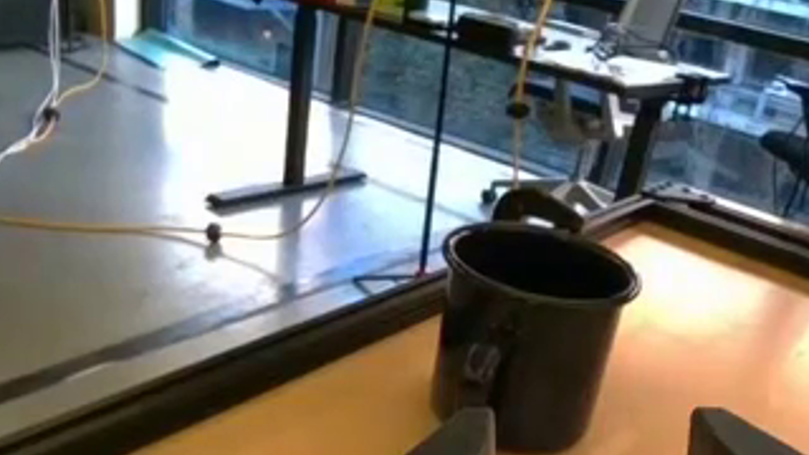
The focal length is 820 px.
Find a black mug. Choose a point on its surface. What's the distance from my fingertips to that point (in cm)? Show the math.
Where the fingertips would meet: at (568, 443), depth ≈ 11.0 cm
Black mug: at (539, 307), depth ≈ 37.6 cm
Ahead = object depth - fingertip depth = 37.6 - 11.0 = 26.6 cm
Right of the fingertips ≈ 1.1 cm
Down from the fingertips ≈ -1.6 cm
Distance = sqrt(ahead^2 + right^2 + down^2) = sqrt(26.6^2 + 1.1^2 + (-1.6)^2) = 26.7 cm
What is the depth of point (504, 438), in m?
0.41
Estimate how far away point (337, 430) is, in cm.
39.8
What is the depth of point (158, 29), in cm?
424.1
